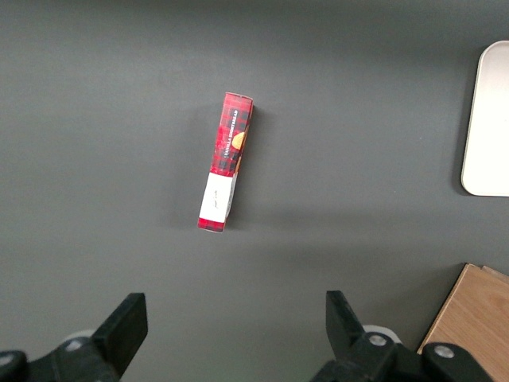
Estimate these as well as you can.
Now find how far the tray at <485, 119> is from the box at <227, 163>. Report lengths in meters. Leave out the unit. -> 0.454
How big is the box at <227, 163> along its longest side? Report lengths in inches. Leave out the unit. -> 8.7
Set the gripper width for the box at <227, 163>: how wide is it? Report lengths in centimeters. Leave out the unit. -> 4.4
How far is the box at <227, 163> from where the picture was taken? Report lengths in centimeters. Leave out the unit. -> 48.8
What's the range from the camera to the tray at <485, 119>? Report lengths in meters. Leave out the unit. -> 0.533
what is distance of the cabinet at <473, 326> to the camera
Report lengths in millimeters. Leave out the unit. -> 520
